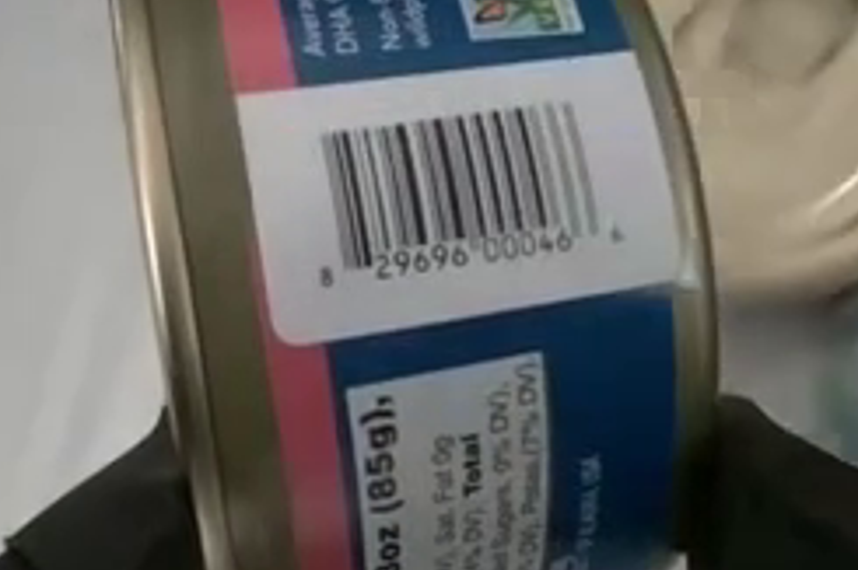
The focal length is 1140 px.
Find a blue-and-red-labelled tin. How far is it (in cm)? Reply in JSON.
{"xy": [421, 253], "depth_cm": 8.0}
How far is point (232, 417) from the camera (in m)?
0.079
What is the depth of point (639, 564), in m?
0.095
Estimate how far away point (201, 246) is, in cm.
7.8
